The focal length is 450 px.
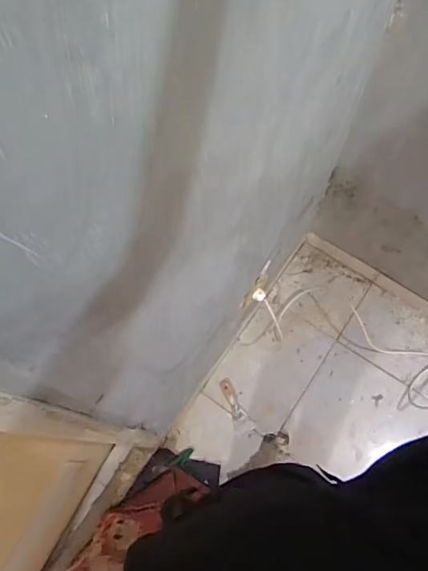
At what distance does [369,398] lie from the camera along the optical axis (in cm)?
148.5

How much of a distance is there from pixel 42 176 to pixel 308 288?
1.41 m

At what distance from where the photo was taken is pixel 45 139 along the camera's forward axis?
27.5 centimetres

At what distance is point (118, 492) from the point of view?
137.4 centimetres

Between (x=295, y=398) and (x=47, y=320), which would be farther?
(x=295, y=398)

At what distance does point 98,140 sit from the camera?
31.8 cm

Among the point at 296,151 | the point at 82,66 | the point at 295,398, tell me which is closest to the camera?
the point at 82,66

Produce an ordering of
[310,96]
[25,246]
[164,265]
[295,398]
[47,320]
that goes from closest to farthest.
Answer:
[25,246] → [47,320] → [164,265] → [310,96] → [295,398]

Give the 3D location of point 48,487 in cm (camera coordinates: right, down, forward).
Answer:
(-38.6, 47.2, 104.6)

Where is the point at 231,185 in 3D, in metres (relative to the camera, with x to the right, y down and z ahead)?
(0.023, -0.136, 0.612)

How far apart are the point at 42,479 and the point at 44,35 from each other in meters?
1.01

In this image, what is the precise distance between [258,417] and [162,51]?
131.4 cm

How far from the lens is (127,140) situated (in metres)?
0.35

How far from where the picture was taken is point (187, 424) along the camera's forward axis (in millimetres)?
1461

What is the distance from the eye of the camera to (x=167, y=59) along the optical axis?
333 mm

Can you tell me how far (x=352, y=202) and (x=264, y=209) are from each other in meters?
0.60

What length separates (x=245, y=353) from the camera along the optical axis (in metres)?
1.53

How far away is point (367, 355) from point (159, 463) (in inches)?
30.60

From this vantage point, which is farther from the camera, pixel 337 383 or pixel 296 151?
pixel 337 383

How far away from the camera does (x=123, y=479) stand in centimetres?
138.0

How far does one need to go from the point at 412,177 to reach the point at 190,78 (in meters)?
0.91

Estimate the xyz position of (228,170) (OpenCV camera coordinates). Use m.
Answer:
(0.018, -0.145, 0.567)

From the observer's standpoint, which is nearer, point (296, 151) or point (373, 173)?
point (296, 151)
